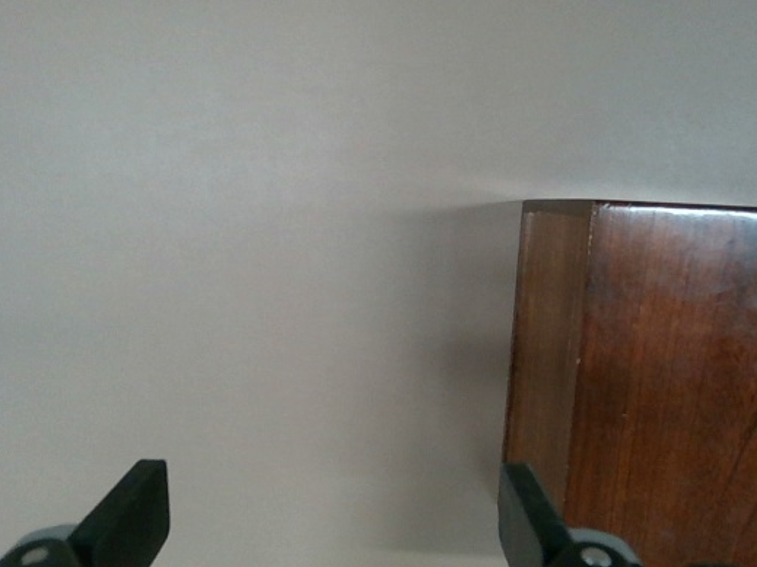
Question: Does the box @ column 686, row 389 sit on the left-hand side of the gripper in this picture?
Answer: No

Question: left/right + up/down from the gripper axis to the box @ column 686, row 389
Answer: 23.6 cm right, 3.7 cm down

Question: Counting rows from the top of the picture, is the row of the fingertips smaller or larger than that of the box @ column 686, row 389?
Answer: Larger

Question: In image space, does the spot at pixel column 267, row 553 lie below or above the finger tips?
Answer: Below

